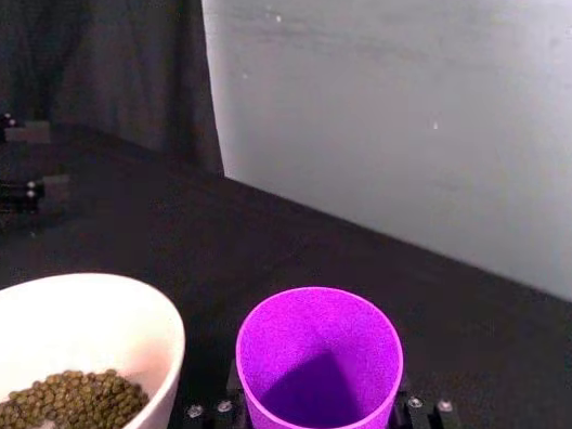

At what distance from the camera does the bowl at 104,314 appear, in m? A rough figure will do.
0.26 meters, roughly.
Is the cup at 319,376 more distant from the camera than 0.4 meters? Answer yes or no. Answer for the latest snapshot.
No
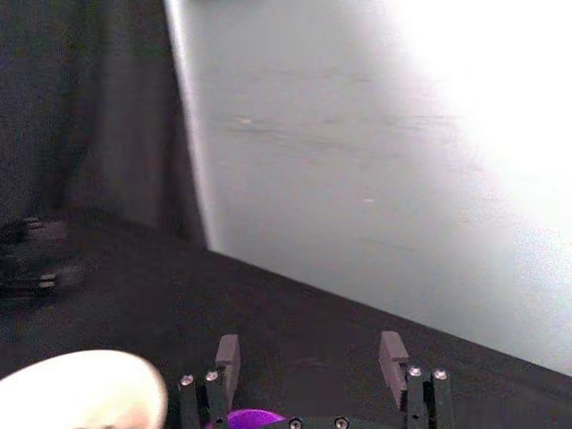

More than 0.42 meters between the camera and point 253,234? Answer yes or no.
Yes
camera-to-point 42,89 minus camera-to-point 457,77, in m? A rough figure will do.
The gap is 0.14 meters.
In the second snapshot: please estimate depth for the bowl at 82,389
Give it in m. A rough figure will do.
It's roughly 0.28 meters from the lens.
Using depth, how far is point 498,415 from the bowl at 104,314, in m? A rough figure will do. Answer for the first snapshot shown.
I'd say 0.25 meters.
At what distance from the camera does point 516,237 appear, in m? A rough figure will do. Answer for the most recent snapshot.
That's 0.61 meters.
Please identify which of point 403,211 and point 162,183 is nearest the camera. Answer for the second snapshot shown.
Point 403,211 is the nearer one.
